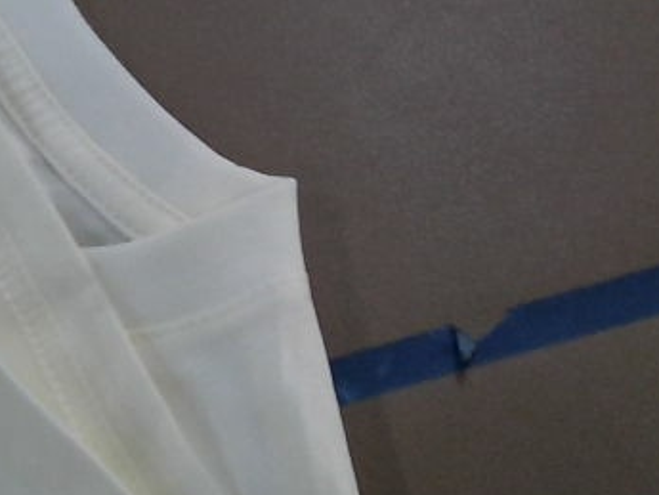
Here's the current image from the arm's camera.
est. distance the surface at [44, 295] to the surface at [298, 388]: 5.8 centimeters
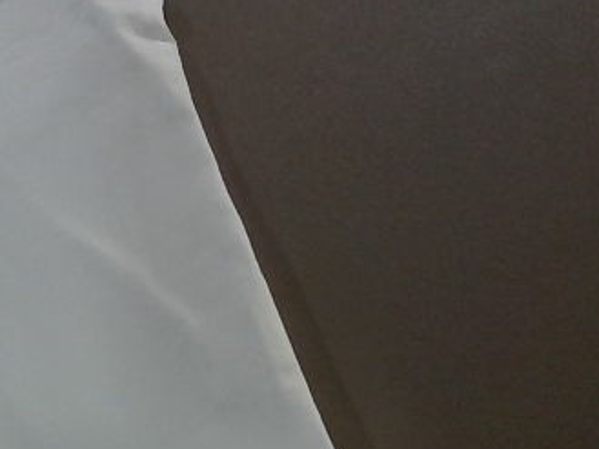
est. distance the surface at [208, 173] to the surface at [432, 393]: 11.3 centimeters
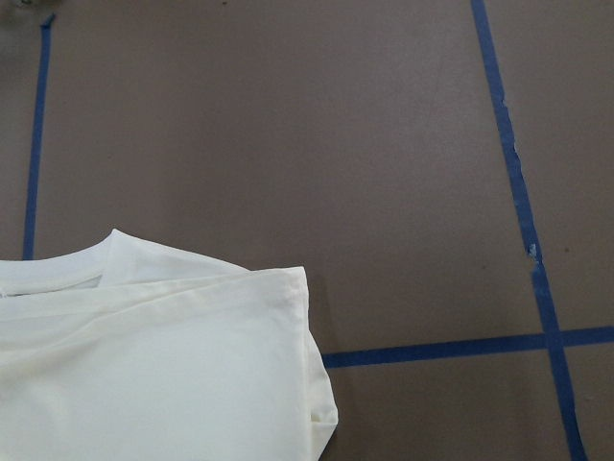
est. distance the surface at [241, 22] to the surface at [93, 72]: 14.8 centimeters
